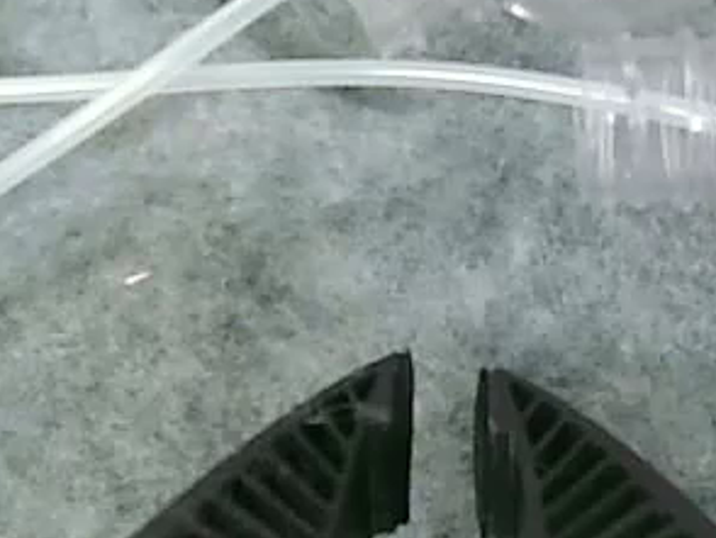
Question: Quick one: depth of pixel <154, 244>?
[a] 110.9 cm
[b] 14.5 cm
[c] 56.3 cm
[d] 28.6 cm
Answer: b

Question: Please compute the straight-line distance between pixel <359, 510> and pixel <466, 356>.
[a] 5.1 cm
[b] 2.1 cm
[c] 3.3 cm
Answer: c

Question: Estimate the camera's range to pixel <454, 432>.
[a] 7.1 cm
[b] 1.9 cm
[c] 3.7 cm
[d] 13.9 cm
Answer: d

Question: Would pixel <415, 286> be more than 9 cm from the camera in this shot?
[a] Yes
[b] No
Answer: a

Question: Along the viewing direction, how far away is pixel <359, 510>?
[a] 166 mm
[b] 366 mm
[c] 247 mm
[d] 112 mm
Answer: d

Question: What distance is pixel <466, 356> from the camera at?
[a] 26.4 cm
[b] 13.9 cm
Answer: b

